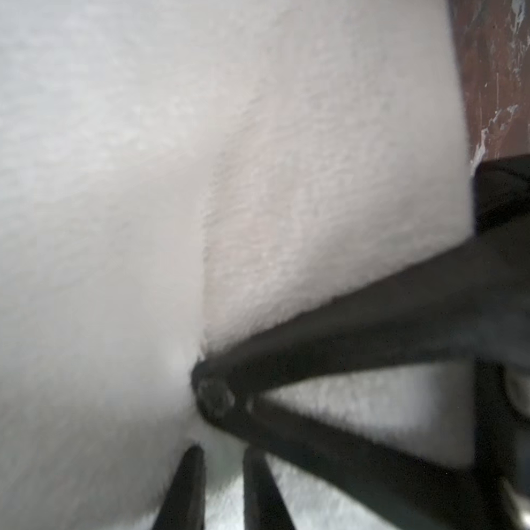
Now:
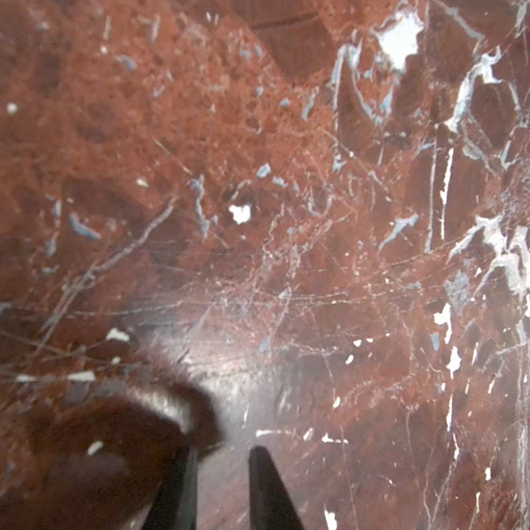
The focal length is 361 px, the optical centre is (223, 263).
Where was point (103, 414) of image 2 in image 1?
moved
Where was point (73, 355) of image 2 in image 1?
moved
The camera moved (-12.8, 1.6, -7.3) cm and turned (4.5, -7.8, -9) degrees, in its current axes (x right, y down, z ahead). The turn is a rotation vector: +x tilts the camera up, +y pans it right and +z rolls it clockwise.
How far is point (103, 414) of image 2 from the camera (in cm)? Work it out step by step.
Match in image 1: it moved, so can't triangulate
Depth by eye ≈ 8.6 cm
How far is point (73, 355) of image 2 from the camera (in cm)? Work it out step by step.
Match in image 1: it moved, so can't triangulate
Depth by eye ≈ 8.1 cm
